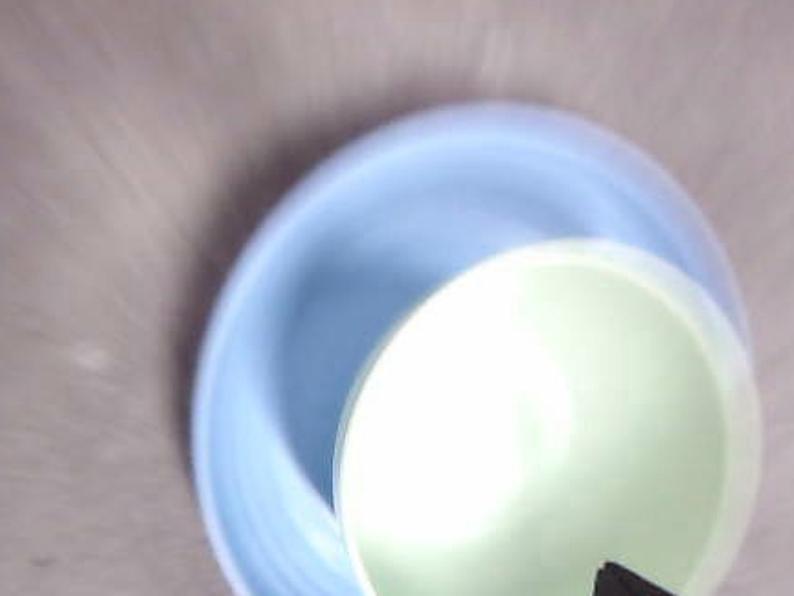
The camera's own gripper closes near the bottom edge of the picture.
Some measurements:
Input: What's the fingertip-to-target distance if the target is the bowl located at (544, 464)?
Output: 203 millimetres.
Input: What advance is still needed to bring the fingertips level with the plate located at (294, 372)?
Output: 157 millimetres.
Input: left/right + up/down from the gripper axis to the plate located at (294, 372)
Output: 1 millimetre right / 20 millimetres down.
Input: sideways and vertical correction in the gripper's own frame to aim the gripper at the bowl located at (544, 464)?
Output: Move 92 millimetres right and 61 millimetres down.
